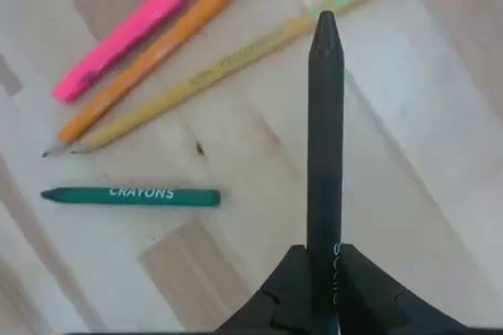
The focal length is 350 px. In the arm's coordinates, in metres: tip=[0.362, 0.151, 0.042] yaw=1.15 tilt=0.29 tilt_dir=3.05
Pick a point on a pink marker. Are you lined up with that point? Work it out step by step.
Pink marker: pixel (117, 49)
Spot straight below the gripper: (318, 228)
Error right in the picture: about -0.094 m
Error up in the picture: about 0.083 m
Picture right, in the arm's axes = (cos(yaw), sin(yaw)) = (cos(1.15), sin(1.15)) = (0.408, 0.913)
Picture up, in the arm's axes = (-sin(yaw), cos(yaw)) = (-0.913, 0.408)
Move = error right * picture right + error up * picture up = -0.094 * (0.408, 0.913) + 0.083 * (-0.913, 0.408) = (-0.114, -0.052) m
Goal = tip + move = (0.362, 0.151) + (-0.114, -0.052) = (0.248, 0.099) m
Distance to move = sqrt((-0.114)^2 + (-0.052)^2) = 0.125 m
Lined up (within 0.02 m)? 0.125 >= 0.02, so no
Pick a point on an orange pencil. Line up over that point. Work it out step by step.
Orange pencil: pixel (71, 132)
Spot straight below the gripper: (318, 228)
Error right in the picture: about -0.120 m
Error up in the picture: about 0.045 m
Picture right, in the arm's axes = (cos(yaw), sin(yaw)) = (cos(1.15), sin(1.15)) = (0.408, 0.913)
Picture up, in the arm's axes = (-sin(yaw), cos(yaw)) = (-0.913, 0.408)
Move = error right * picture right + error up * picture up = -0.120 * (0.408, 0.913) + 0.045 * (-0.913, 0.408) = (-0.090, -0.091) m
Goal = tip + move = (0.362, 0.151) + (-0.090, -0.091) = (0.272, 0.060) m
Distance to move = sqrt((-0.090)^2 + (-0.091)^2) = 0.128 m
Lined up already (within 0.02 m)? 0.128 >= 0.02, so no
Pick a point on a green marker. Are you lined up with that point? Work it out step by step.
Green marker: pixel (136, 196)
Spot straight below the gripper: (318, 228)
Error right in the picture: about -0.085 m
Error up in the picture: about 0.014 m
Picture right, in the arm's axes = (cos(yaw), sin(yaw)) = (cos(1.15), sin(1.15)) = (0.408, 0.913)
Picture up, in the arm's axes = (-sin(yaw), cos(yaw)) = (-0.913, 0.408)
Move = error right * picture right + error up * picture up = -0.085 * (0.408, 0.913) + 0.014 * (-0.913, 0.408) = (-0.047, -0.072) m
Goal = tip + move = (0.362, 0.151) + (-0.047, -0.072) = (0.315, 0.079) m
Distance to move = sqrt((-0.047)^2 + (-0.072)^2) = 0.086 m
Lined up (within 0.02 m)? 0.086 >= 0.02, so no
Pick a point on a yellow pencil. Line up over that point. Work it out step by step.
Yellow pencil: pixel (299, 26)
Spot straight below the gripper: (318, 228)
Error right in the picture: about -0.009 m
Error up in the picture: about 0.091 m
Picture right, in the arm's axes = (cos(yaw), sin(yaw)) = (cos(1.15), sin(1.15)) = (0.408, 0.913)
Picture up, in the arm's axes = (-sin(yaw), cos(yaw)) = (-0.913, 0.408)
Move = error right * picture right + error up * picture up = -0.009 * (0.408, 0.913) + 0.091 * (-0.913, 0.408) = (-0.087, 0.029) m
Goal = tip + move = (0.362, 0.151) + (-0.087, 0.029) = (0.275, 0.180) m
Distance to move = sqrt((-0.087)^2 + 0.029^2) = 0.092 m
Lined up already (within 0.02 m)? 0.092 >= 0.02, so no
